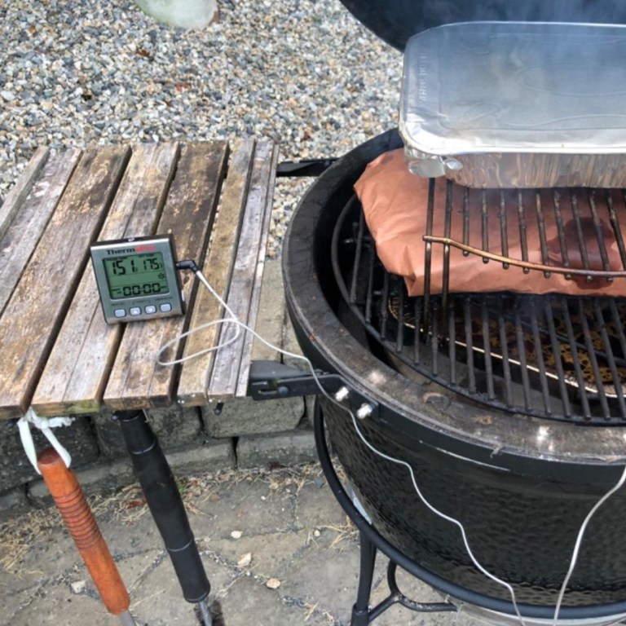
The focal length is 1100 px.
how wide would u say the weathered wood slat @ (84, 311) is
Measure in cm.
about 5.4 centimeters
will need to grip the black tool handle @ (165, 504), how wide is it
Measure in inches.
about 1.2 inches
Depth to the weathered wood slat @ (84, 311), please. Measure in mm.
about 1002 millimeters
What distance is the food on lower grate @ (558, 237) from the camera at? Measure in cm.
about 93.0 centimeters
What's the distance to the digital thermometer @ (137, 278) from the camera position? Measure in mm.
about 966 millimeters
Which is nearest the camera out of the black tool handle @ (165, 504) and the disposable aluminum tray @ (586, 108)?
the disposable aluminum tray
